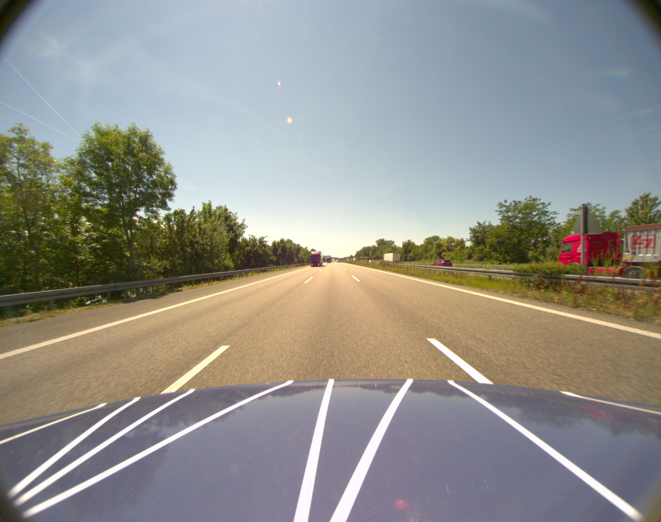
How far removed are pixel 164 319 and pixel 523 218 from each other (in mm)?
52161

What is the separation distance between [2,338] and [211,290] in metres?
8.82

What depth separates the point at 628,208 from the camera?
32.8 metres

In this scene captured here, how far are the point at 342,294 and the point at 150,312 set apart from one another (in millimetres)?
7407

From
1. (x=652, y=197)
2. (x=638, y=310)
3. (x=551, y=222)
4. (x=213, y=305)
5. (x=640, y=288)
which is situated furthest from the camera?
(x=551, y=222)

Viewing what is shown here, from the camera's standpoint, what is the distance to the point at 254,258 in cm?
3923

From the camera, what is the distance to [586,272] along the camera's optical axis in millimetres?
8070

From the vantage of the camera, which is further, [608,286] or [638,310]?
[608,286]

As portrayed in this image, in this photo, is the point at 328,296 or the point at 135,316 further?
the point at 328,296

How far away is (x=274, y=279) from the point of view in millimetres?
21407

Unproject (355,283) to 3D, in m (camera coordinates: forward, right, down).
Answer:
(15.85, 1.60, 1.32)

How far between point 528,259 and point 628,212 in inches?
496

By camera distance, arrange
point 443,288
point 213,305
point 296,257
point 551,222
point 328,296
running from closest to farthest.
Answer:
1. point 213,305
2. point 328,296
3. point 443,288
4. point 551,222
5. point 296,257

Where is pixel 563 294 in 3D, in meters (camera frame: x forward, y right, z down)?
(7.94, 7.93, 1.07)

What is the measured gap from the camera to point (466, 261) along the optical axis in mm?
51716

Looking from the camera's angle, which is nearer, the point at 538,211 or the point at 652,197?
the point at 652,197

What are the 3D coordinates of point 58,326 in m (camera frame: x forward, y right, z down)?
(6.58, -7.76, 1.79)

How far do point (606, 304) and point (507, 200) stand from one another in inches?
1840

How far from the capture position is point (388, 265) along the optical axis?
3405cm

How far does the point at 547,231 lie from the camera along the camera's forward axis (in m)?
38.7

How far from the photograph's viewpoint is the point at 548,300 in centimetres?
780

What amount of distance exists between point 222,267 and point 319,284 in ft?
46.1

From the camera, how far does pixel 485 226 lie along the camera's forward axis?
50.4 m
